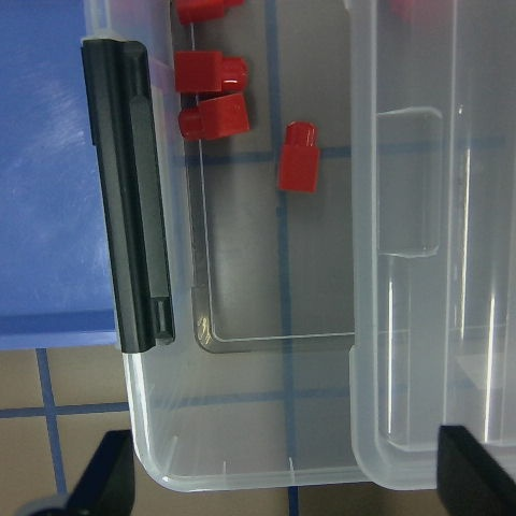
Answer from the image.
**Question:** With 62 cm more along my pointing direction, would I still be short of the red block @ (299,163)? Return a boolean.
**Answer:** False

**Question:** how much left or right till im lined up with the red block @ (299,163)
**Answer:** 3.1 cm right

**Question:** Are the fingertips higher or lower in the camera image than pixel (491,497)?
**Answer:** Higher

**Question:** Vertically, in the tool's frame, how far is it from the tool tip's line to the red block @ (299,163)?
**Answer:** 10.7 cm up

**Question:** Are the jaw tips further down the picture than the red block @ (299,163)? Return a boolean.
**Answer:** True

